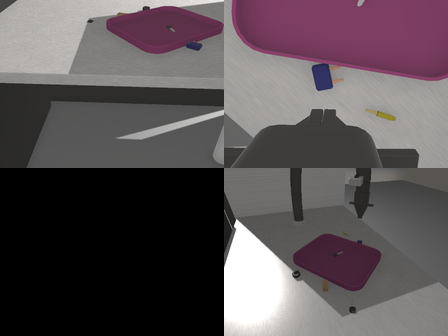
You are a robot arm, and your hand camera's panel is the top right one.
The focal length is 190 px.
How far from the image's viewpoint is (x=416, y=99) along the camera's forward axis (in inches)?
11.25

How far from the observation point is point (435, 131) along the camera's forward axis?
29.7 centimetres

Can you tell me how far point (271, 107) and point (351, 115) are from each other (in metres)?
0.123

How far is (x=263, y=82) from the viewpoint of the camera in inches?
11.30

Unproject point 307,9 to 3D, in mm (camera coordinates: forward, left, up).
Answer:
(258, 38, 102)

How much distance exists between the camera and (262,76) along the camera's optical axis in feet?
0.934

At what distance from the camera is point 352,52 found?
26.9cm

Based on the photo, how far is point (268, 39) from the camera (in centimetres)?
26.9

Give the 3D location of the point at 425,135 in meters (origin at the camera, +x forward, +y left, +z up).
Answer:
(0.299, -0.140, -0.080)

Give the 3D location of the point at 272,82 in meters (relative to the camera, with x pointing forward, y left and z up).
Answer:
(0.286, 0.095, 0.002)

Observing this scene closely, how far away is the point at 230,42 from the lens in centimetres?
27.5

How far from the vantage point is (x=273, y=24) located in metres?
0.264

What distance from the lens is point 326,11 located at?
0.257m

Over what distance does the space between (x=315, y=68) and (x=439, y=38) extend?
0.177 metres
